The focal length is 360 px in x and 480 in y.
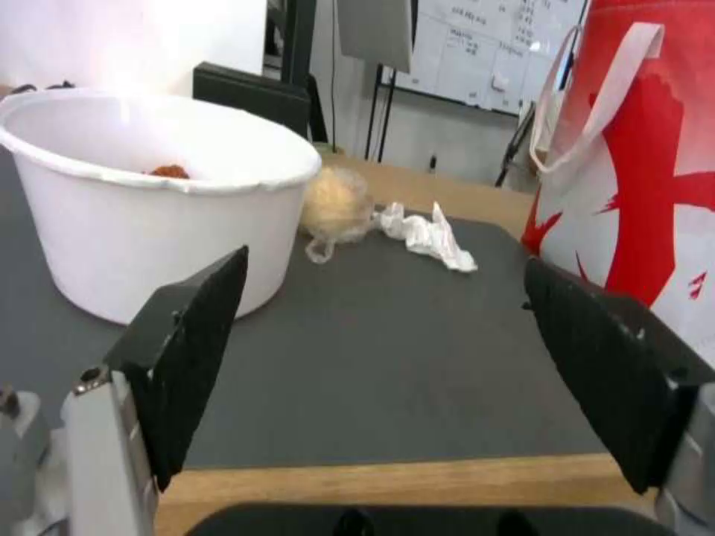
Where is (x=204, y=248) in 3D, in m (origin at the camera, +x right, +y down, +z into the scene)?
(-0.098, -0.011, 0.233)

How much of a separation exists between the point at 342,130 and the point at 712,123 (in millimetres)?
2873

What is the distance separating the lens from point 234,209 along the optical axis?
22.9 centimetres

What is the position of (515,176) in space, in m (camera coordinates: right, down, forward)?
(1.066, -0.471, 2.426)

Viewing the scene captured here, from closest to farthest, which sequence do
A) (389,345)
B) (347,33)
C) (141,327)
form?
(141,327)
(389,345)
(347,33)

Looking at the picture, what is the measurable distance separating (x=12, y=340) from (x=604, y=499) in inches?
15.93

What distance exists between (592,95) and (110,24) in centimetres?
79.1

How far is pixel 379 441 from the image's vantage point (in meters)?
0.23

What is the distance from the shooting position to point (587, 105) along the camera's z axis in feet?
1.38

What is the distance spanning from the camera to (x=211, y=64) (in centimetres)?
66.0

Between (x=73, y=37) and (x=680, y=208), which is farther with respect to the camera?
(x=73, y=37)

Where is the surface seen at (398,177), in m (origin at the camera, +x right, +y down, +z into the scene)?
(0.088, -0.148, 0.773)

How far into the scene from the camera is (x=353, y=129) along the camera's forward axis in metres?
3.06

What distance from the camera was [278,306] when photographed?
31.3cm

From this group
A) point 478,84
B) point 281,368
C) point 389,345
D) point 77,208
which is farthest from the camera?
point 478,84

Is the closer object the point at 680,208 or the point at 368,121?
the point at 680,208

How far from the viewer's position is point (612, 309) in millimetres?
85

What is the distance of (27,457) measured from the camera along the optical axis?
0.220 ft

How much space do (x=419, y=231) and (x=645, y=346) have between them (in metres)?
0.39

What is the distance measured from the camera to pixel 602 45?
1.248 ft

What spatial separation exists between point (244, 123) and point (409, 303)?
0.22 meters

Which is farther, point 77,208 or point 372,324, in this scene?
point 372,324

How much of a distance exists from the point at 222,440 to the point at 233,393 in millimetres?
30
